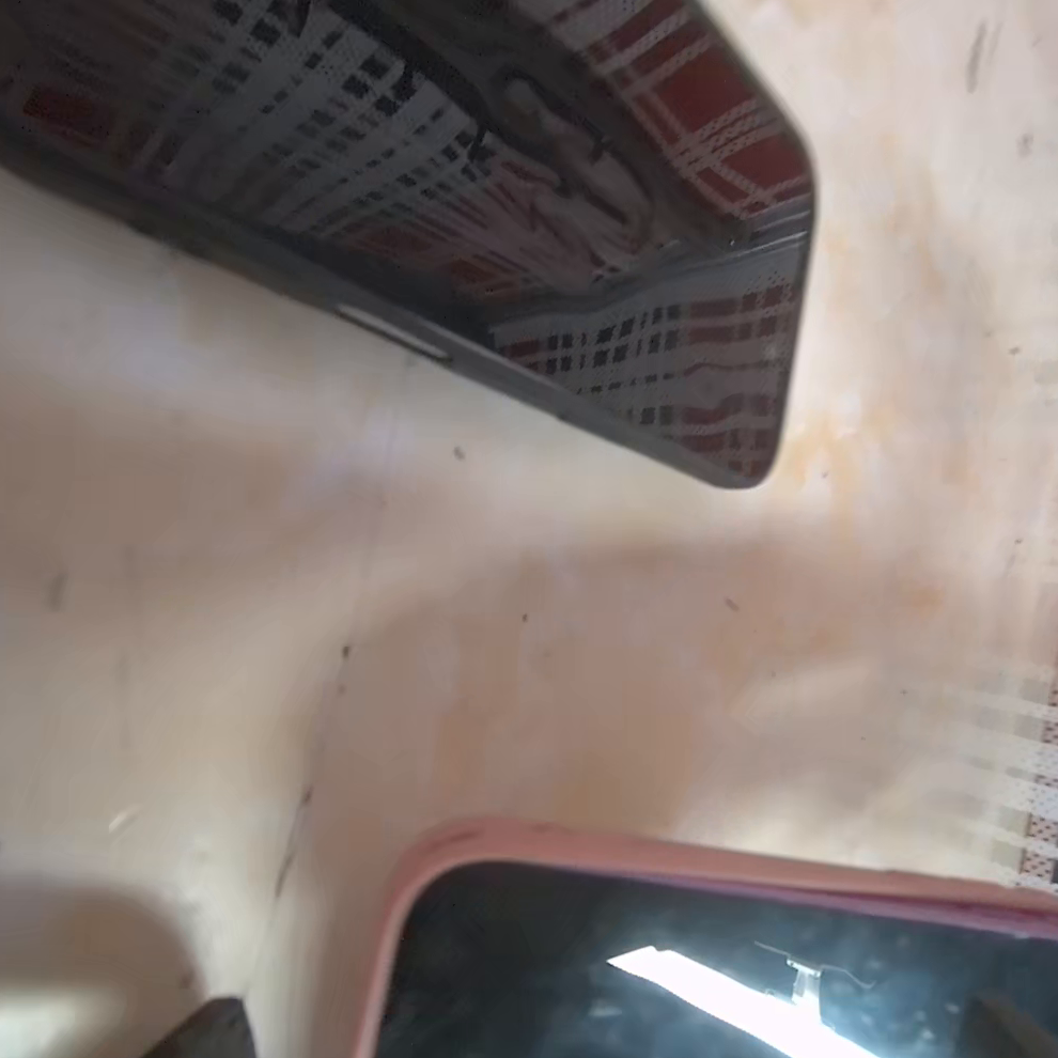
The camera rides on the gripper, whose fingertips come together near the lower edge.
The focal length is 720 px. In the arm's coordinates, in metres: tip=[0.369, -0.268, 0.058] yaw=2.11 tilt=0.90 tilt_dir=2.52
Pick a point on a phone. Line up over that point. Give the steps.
Phone: at (513, 176)
Going straight down, the gripper lands at: (509, 995)
Offset right in the image ≈ 0.015 m
Offset up in the image ≈ 0.110 m
Image right, in the arm's axes = (cos(yaw), sin(yaw)) = (cos(2.11), sin(2.11)) = (-0.513, 0.858)
Image up, in the arm's axes = (-sin(yaw), cos(yaw)) = (-0.858, -0.513)
Move = offset right * image right + offset up * image up = 0.015 * (-0.513, 0.858) + 0.110 * (-0.858, -0.513) = (-0.102, -0.044) m
Goal = tip + move = (0.369, -0.268) + (-0.102, -0.044) = (0.267, -0.312) m
Length of the move = sqrt((-0.102)^2 + (-0.044)^2) = 0.111 m
Lined up already (within 0.02 m)? 0.111 >= 0.02, so no
